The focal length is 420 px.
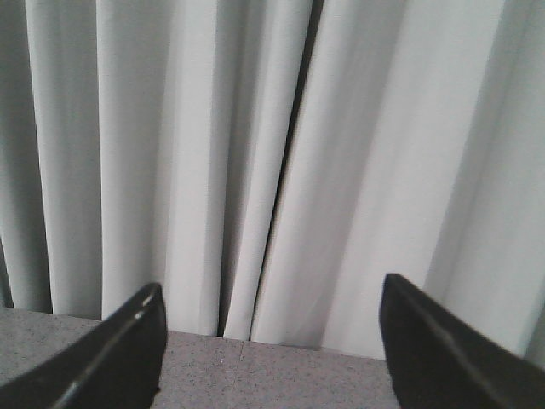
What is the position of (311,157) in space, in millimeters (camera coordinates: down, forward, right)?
(-49, 550, 54)

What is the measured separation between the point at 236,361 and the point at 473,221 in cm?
40.5

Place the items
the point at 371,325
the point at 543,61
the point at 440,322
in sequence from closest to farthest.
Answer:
the point at 440,322 < the point at 543,61 < the point at 371,325

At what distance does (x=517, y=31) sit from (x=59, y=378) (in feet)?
1.951

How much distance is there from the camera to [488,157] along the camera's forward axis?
0.585m

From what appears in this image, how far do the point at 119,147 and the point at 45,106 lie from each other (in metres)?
0.109

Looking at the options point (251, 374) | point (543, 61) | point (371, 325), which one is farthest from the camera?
point (371, 325)

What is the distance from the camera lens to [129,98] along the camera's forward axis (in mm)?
558

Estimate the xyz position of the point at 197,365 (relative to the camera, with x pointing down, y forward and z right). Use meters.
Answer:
(0.245, 0.605, -0.103)

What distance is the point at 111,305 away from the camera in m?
0.665

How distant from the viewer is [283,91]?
524 mm

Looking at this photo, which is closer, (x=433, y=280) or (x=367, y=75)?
(x=367, y=75)

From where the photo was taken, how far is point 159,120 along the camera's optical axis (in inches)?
23.47

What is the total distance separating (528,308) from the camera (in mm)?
610

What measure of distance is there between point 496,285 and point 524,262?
5.3cm

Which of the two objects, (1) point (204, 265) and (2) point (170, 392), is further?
(1) point (204, 265)

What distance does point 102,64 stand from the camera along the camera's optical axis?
0.521 m

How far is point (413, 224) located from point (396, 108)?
16.0 cm

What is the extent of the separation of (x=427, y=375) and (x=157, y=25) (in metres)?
0.556

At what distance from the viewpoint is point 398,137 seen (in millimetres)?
564

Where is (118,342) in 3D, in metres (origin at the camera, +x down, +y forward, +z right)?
(0.029, 0.083, -0.030)

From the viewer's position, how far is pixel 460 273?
649 mm

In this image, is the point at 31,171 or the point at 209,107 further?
the point at 31,171
